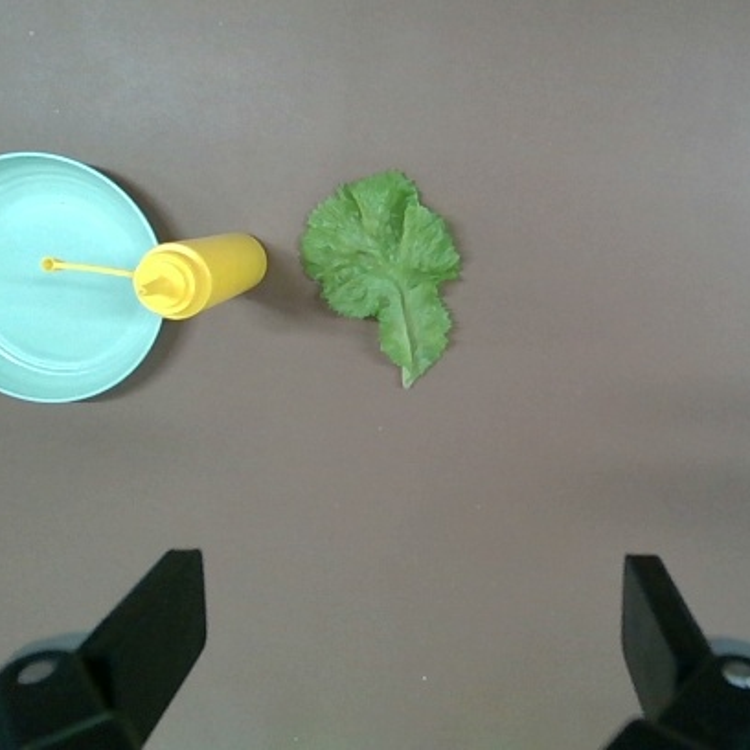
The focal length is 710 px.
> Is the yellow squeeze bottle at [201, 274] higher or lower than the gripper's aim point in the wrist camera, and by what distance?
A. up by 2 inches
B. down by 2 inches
A.
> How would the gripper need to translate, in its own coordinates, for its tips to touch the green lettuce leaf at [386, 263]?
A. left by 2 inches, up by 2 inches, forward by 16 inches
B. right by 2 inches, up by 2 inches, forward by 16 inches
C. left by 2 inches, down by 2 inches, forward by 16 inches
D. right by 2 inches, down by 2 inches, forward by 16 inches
A.
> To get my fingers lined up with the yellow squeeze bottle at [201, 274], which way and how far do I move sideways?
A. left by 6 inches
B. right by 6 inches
A.
